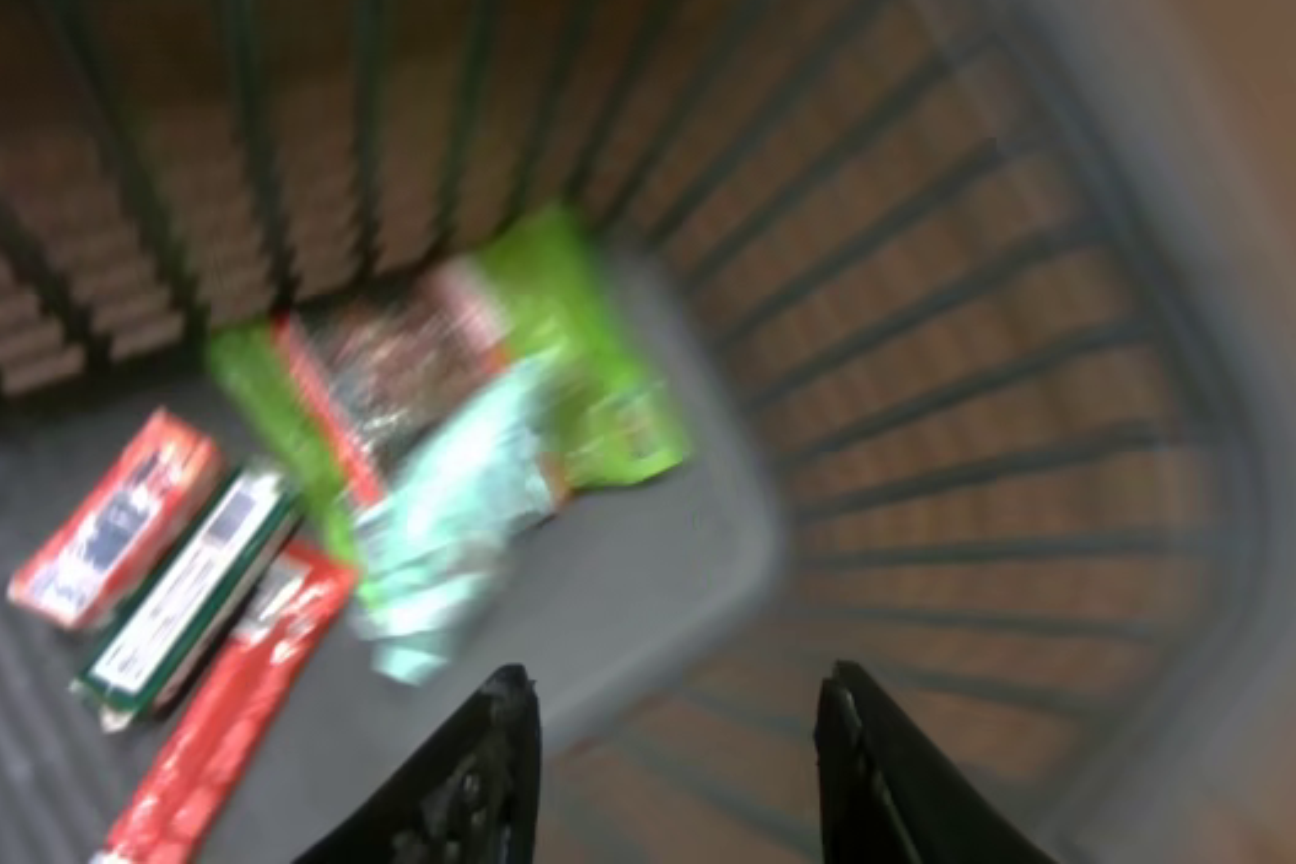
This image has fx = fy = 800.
Question: As seen in the photo, which lies farther from the camera: the grey grid basket or the red packet near x=303, y=592? Answer in a sentence.
Answer: Of the grey grid basket and the red packet near x=303, y=592, the more remote from the camera is the red packet.

Question: Width of the green packet near x=182, y=605 please. Answer in a sentence.
Answer: A grasp on the green packet near x=182, y=605 requires a jaw opening of about 2.9 cm.

Question: Quick check: how far is the white barcode label near x=128, y=663 from the grey grid basket near x=200, y=150? Answer in a sentence.
Answer: Taking depth into account, the white barcode label near x=128, y=663 and the grey grid basket near x=200, y=150 are 17.9 cm apart.

Question: How far is the green packet near x=182, y=605 from where the picture was taken? Answer in a sentence.
Answer: The green packet near x=182, y=605 appears at a camera distance of 28.9 cm.

